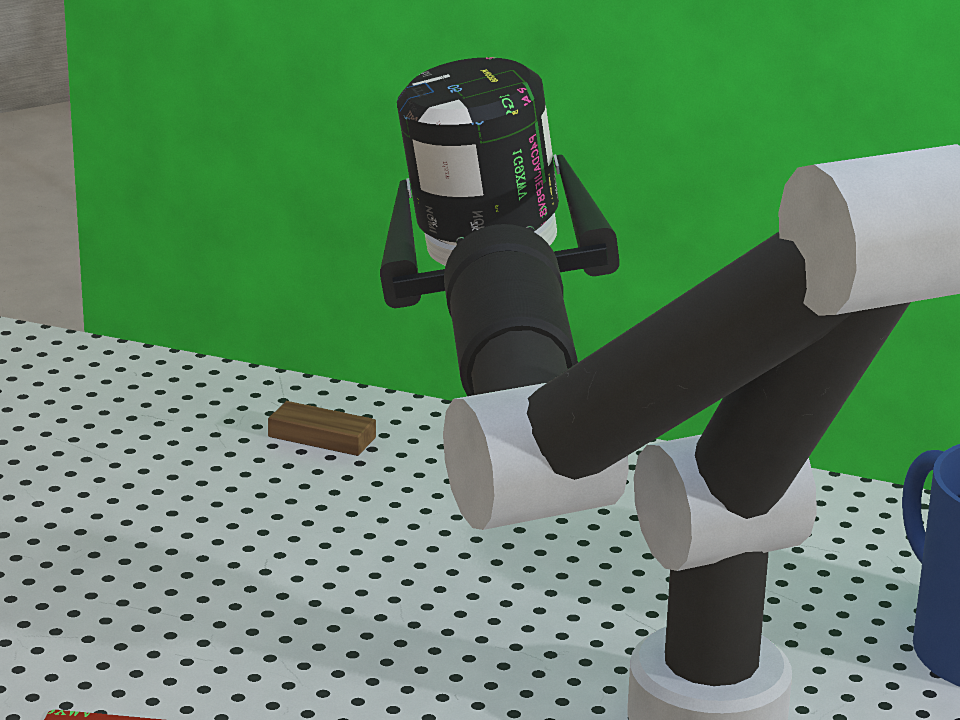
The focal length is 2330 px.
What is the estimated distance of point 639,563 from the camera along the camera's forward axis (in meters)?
1.231

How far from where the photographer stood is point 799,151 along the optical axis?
1.526m

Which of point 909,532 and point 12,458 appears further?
point 12,458

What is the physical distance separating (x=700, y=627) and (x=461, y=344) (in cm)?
16.9

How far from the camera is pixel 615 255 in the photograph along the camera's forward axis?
3.811 feet

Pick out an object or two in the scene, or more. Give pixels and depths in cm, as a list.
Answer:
- jar (478, 150): 122.3 cm

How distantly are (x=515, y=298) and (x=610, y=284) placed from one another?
0.547m

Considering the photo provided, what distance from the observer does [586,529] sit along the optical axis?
1.262 meters

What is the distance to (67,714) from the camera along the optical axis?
1.096m

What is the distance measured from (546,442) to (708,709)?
0.546ft

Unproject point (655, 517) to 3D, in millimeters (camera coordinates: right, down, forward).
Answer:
(79, 71, 1046)

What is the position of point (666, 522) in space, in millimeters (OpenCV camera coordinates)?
(83, 72, 1036)

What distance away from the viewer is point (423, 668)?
3.734ft

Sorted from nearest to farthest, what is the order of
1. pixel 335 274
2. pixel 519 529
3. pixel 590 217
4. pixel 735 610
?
1. pixel 735 610
2. pixel 590 217
3. pixel 519 529
4. pixel 335 274

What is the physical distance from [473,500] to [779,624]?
0.251m

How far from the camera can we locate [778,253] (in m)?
0.893

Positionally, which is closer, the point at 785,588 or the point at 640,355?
the point at 640,355

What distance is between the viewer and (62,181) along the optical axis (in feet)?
11.534
